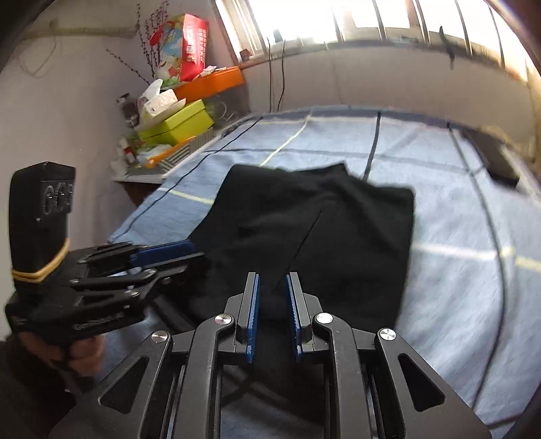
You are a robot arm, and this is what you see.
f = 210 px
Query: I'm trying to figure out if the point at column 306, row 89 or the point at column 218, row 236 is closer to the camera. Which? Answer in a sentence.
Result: The point at column 218, row 236 is in front.
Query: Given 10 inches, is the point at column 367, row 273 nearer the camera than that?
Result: Yes
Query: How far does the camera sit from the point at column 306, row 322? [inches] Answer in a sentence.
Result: It's 2.9 inches away.
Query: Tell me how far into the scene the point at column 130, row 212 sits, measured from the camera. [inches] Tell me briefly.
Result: About 39.9 inches from the camera.
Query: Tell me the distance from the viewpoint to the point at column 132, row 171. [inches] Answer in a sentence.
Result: The depth is 24.8 inches.
